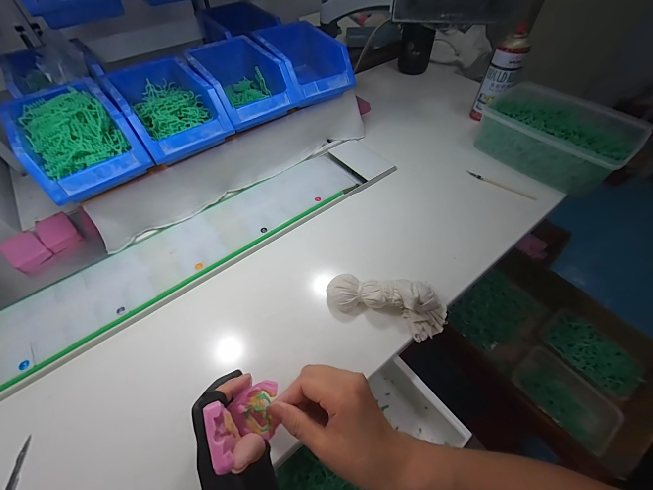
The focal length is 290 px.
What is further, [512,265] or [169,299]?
[512,265]

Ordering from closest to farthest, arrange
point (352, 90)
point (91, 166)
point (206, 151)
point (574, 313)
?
point (91, 166), point (206, 151), point (352, 90), point (574, 313)

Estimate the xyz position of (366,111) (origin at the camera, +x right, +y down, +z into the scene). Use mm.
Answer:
(100, -337, 736)

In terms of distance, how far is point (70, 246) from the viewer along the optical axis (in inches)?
19.08

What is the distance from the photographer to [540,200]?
53.5cm

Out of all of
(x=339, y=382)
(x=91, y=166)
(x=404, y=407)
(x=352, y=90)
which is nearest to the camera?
(x=339, y=382)

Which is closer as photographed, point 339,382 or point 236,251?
point 339,382

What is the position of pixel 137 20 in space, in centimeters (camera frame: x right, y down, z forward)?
(-37.3, -44.4, 57.8)

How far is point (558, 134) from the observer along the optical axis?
529 millimetres

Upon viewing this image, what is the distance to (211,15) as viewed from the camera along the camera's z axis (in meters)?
0.632

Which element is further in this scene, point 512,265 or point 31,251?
point 512,265

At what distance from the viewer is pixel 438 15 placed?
1.624 feet

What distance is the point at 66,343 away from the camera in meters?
0.379

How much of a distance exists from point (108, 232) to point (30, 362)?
7.41 inches

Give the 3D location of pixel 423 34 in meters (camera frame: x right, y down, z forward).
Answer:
(0.259, -0.560, 0.777)

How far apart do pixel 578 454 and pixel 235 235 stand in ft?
2.128

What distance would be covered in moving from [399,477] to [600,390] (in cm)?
56.7

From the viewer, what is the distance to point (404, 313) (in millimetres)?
397

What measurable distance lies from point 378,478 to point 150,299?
1.195ft

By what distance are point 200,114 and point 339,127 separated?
287 mm

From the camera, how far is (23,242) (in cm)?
46.5

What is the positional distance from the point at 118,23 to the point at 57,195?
16.73 inches

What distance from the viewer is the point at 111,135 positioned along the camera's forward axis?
15.75 inches
